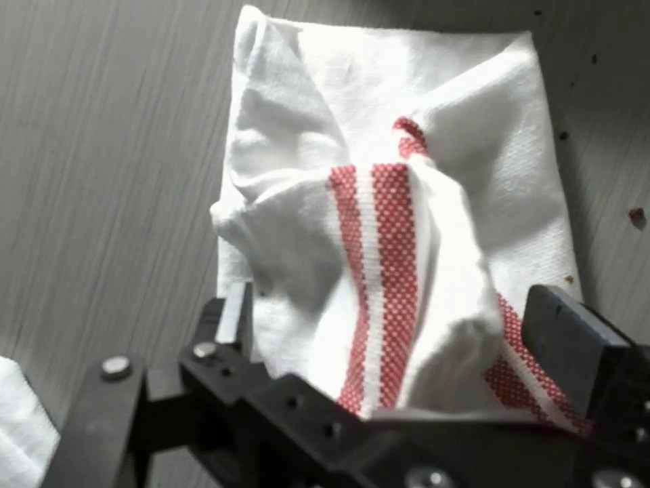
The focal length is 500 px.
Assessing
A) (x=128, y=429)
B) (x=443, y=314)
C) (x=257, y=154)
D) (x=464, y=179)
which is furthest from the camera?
(x=464, y=179)

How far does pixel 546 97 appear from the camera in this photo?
0.622ft

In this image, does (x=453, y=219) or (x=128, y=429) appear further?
(x=453, y=219)

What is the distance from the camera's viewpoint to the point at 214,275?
0.702ft

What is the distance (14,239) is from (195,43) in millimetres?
120

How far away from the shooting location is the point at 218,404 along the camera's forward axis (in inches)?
3.93

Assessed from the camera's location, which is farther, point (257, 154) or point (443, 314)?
point (257, 154)

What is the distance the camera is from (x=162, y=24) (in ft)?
0.68

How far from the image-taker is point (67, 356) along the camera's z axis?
0.724 ft

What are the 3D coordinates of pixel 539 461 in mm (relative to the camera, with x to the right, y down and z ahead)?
(37, 38, 89)

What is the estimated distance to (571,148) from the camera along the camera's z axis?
20.5 cm

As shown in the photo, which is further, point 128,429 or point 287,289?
point 287,289

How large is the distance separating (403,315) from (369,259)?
1.9 cm

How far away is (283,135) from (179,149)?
63 millimetres

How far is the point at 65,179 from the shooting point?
0.701ft

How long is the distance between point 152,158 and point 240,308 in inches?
4.24

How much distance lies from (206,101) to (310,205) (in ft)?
0.27

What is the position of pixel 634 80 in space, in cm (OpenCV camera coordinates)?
(12.0, -6.3, 20.1)

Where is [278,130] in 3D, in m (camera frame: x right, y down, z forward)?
(-0.016, -0.039, 0.170)

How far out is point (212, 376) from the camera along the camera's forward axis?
0.341ft

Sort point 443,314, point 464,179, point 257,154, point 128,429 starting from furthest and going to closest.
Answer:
point 464,179
point 257,154
point 443,314
point 128,429

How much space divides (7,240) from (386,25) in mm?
190

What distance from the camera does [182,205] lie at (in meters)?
0.21
